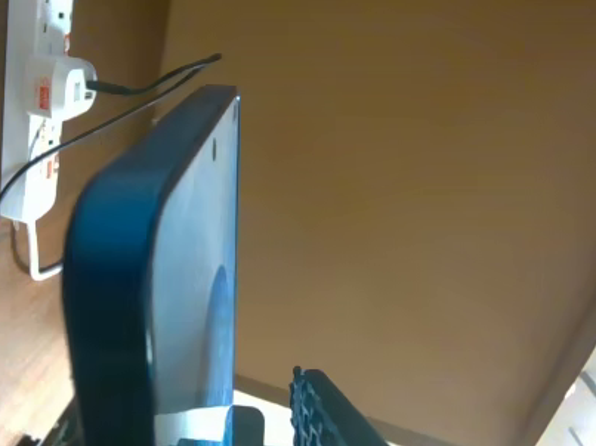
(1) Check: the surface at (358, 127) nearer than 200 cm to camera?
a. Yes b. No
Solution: a
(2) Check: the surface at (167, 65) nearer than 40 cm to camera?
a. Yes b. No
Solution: b
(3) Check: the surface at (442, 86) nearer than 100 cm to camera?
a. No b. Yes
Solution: b
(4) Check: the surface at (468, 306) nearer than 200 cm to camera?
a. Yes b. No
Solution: a
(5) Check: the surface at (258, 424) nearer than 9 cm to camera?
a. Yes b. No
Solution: b
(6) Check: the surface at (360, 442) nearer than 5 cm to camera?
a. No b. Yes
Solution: a
